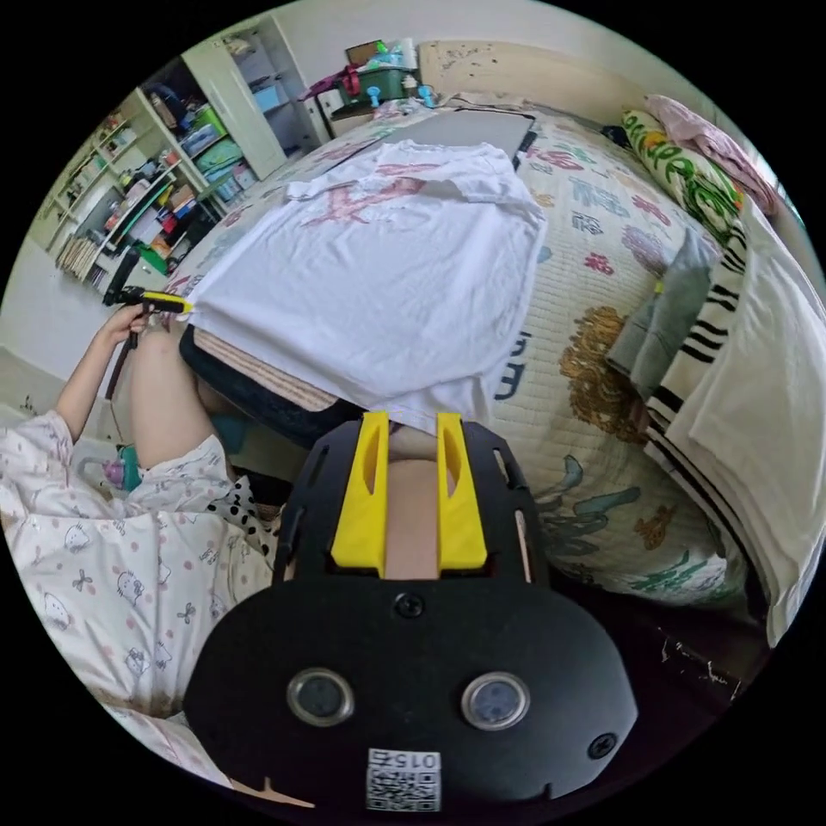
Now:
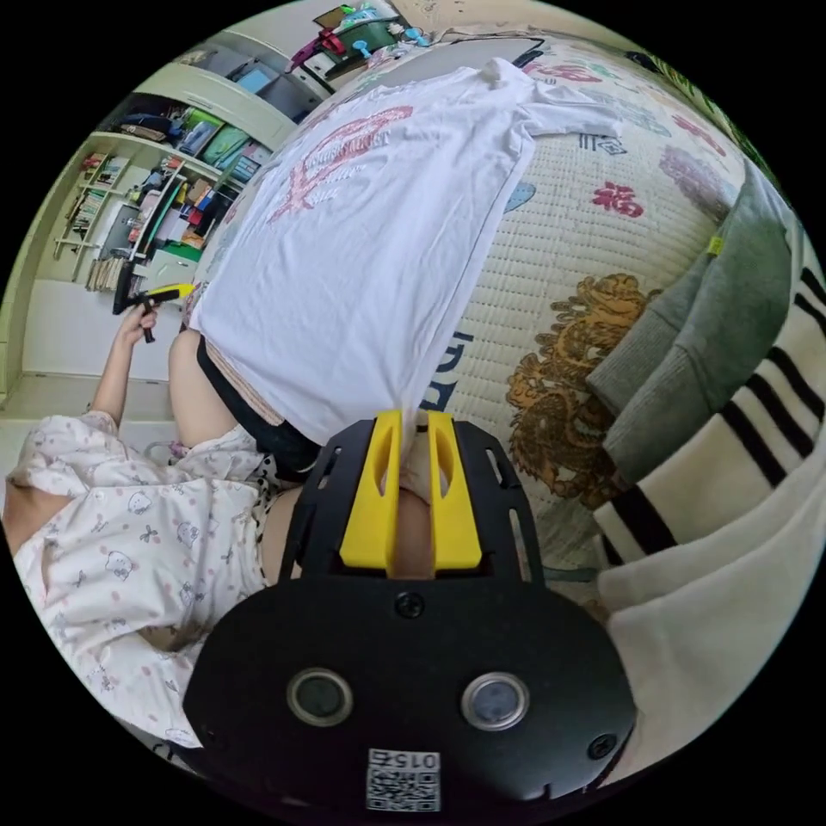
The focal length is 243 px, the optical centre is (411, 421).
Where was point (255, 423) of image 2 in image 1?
[281, 412]
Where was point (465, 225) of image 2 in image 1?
[515, 266]
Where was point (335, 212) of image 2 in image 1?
[398, 232]
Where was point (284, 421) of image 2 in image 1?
[337, 401]
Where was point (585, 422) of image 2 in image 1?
[607, 387]
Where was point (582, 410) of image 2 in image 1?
[604, 379]
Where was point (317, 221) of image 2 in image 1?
[377, 234]
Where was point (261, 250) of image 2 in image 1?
[298, 248]
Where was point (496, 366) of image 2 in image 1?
[549, 354]
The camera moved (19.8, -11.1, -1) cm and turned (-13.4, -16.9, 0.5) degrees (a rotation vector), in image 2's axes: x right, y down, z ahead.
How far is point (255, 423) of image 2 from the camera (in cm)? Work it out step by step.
Same point in image 1: (281, 412)
Lens distortion: too large to triangulate
Depth ≈ 41.6 cm
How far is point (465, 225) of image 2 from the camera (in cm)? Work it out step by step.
Same point in image 1: (515, 266)
Lens distortion: too large to triangulate
Depth ≈ 22.3 cm
